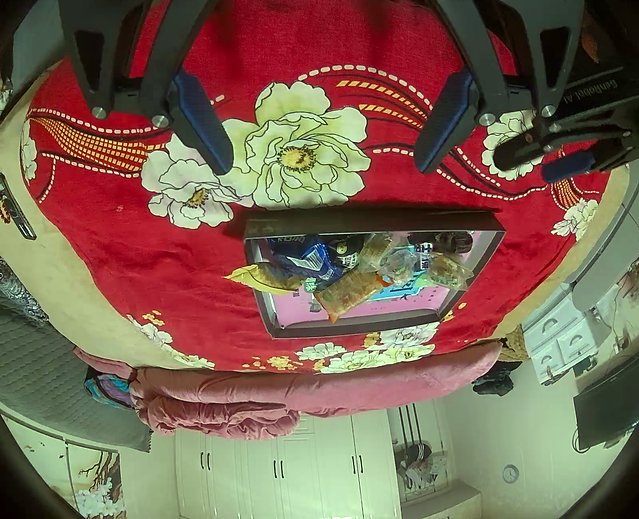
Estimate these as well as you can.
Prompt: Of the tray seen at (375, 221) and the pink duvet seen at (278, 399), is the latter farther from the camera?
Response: Yes

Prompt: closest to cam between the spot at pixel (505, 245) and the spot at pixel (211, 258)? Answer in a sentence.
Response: Of the two, the spot at pixel (505, 245) and the spot at pixel (211, 258), the one nearest the camera is the spot at pixel (211, 258).

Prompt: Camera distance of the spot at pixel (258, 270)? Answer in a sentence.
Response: The range from the camera to the spot at pixel (258, 270) is 21.7 cm.

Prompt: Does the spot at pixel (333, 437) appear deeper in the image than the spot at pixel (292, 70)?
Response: Yes

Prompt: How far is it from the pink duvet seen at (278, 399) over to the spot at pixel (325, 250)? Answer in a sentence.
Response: The Euclidean distance from the pink duvet seen at (278, 399) to the spot at pixel (325, 250) measures 63.4 cm.

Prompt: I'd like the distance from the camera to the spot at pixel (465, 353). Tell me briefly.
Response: The depth of the spot at pixel (465, 353) is 66.5 cm.

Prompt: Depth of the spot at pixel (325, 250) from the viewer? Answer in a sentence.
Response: Along the camera's viewing axis, the spot at pixel (325, 250) is 22.3 cm out.

